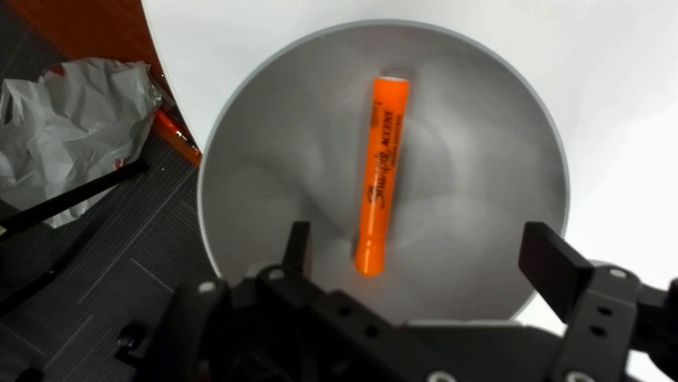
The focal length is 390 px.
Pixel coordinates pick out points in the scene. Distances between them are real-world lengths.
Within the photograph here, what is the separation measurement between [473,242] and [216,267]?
0.142 meters

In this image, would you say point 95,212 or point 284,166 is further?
point 95,212

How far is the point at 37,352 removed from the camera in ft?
4.012

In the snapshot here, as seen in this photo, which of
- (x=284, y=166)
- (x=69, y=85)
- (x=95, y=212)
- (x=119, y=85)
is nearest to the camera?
(x=284, y=166)

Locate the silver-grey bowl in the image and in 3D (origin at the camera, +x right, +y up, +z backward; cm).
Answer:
[477,158], at (7.7, 1.9, -22.2)

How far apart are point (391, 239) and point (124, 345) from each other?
1.170m

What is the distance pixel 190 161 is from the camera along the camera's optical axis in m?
1.007

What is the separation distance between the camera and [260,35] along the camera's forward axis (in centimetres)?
21.7

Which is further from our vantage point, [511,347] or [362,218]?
[362,218]

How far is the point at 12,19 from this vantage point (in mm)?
923

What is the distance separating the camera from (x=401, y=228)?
24.3 centimetres

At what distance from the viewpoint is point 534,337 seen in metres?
0.091

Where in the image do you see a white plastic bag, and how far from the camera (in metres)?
(79, 127), 0.755 metres

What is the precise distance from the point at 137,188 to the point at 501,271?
105.0 centimetres

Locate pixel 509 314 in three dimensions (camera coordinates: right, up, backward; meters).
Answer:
(0.081, -0.059, -0.189)

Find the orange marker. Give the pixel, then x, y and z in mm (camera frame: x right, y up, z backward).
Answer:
(383, 175), at (23, 9, -215)

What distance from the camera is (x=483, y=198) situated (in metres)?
0.224

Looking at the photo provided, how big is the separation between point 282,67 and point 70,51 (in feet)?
3.401

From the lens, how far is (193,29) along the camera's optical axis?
0.216 metres

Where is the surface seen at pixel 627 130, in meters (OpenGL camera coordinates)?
(0.166, 0.036, -0.226)
